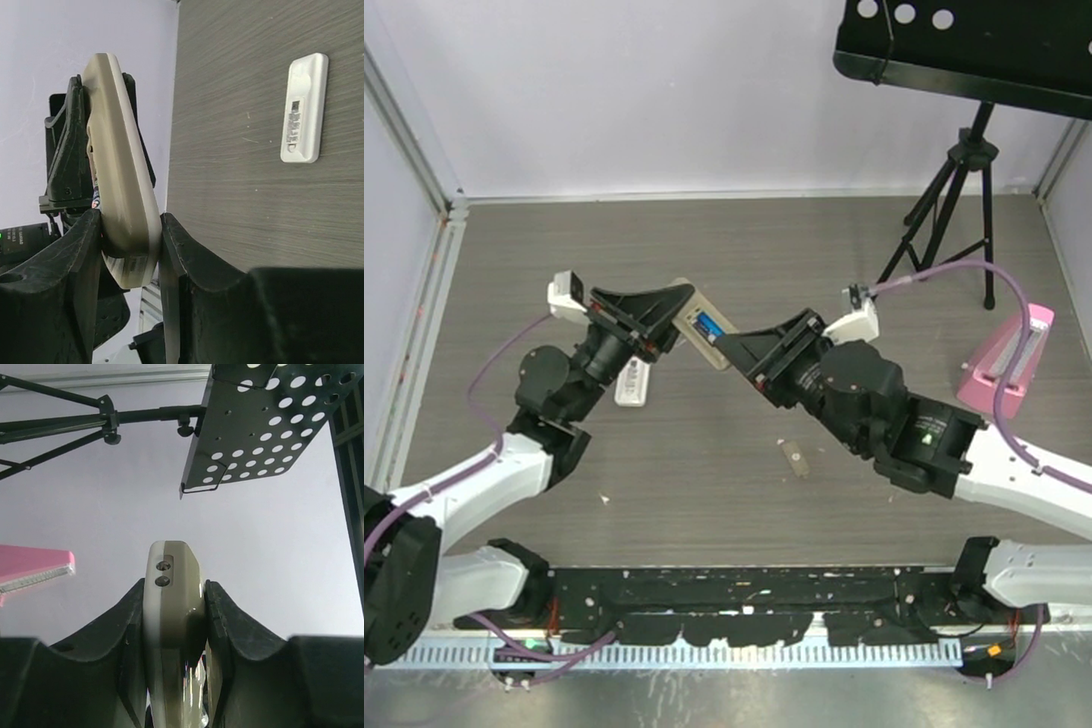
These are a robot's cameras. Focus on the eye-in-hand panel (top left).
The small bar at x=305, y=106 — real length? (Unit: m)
approx. 0.13 m
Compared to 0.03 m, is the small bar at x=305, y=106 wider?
yes
